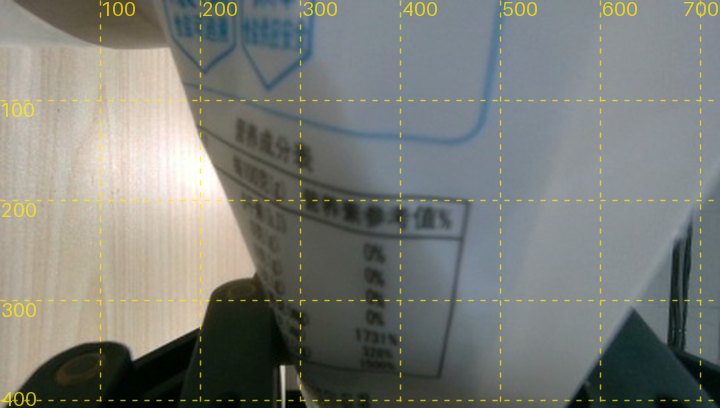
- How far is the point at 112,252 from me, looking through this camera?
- 6.7 inches
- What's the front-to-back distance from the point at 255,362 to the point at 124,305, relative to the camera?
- 4.4 inches
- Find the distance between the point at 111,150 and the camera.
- 6.5 inches
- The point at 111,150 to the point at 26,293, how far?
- 2.6 inches
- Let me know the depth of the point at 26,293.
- 5.0 inches
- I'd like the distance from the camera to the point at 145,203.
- 7.4 inches
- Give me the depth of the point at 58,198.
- 5.5 inches
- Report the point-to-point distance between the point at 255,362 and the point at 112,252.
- 5.5 inches
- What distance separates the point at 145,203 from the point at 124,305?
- 2.0 inches
